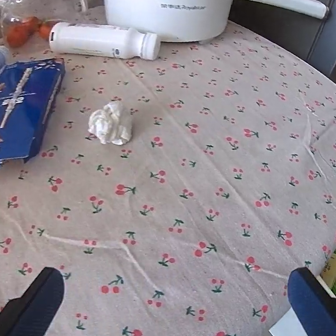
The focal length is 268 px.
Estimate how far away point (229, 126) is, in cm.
29.1
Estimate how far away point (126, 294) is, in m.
0.184
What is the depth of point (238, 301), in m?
0.188
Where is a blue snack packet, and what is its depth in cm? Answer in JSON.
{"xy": [14, 117], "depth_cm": 23.5}
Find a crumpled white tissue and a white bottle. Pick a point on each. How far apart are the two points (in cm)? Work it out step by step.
Crumpled white tissue: at (112, 123), depth ≈ 24.5 cm
White bottle: at (103, 40), depth ≈ 31.5 cm
Offset in the image plane ≈ 14.8 cm
Depth offset = 31.5 - 24.5 = 7.0 cm
Straight-line distance = sqrt(offset in the image plane^2 + depth offset^2) = sqrt(14.8^2 + 7.0^2) = 16.4 cm
